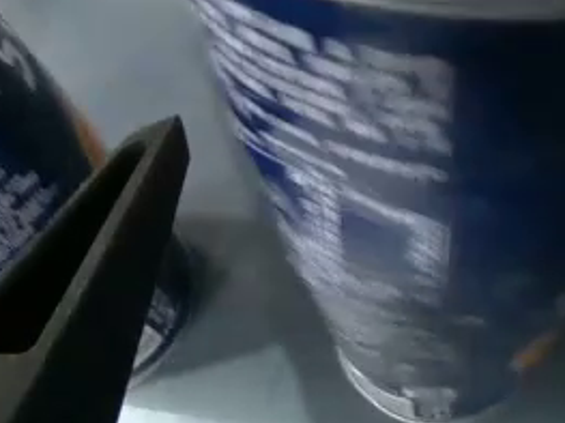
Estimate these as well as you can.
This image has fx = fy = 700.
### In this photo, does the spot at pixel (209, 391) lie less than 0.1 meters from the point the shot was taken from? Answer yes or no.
no

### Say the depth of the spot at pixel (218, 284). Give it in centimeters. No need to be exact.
27

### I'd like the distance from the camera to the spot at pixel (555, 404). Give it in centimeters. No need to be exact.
23

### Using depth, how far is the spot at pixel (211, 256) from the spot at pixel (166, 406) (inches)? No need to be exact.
2

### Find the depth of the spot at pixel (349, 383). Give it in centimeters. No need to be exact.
25

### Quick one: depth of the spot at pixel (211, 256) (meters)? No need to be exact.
0.28

